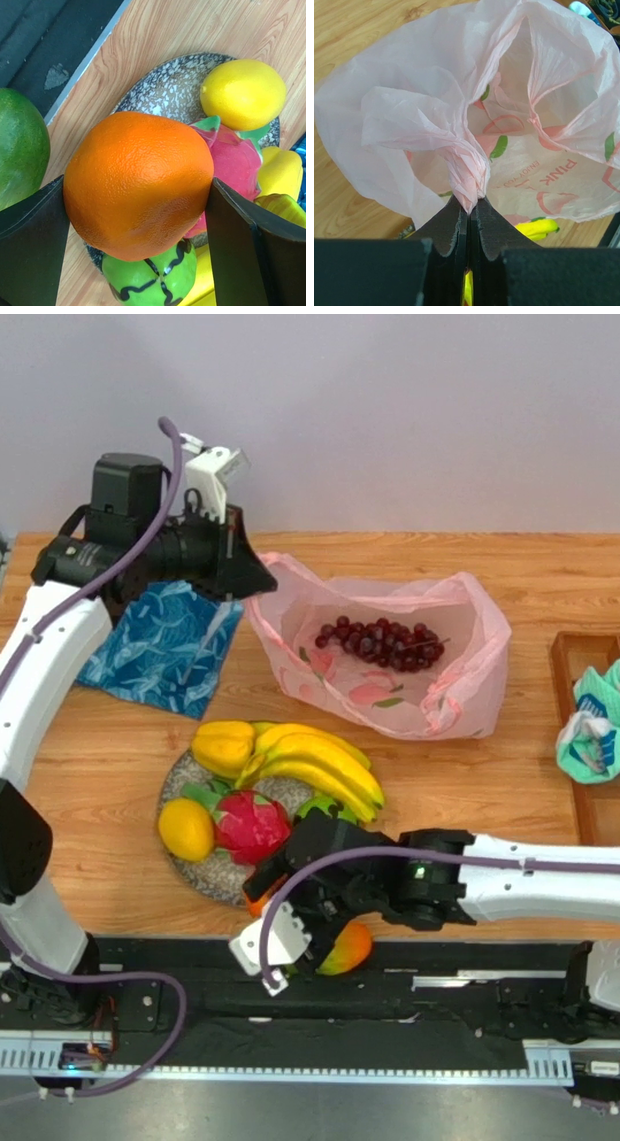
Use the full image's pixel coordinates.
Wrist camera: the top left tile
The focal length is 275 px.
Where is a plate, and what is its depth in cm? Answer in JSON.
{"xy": [165, 86], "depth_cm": 24.8}
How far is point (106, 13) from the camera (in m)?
0.221
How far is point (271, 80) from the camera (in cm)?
24.8
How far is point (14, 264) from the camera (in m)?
0.081
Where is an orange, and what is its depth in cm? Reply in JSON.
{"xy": [136, 178], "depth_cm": 11.4}
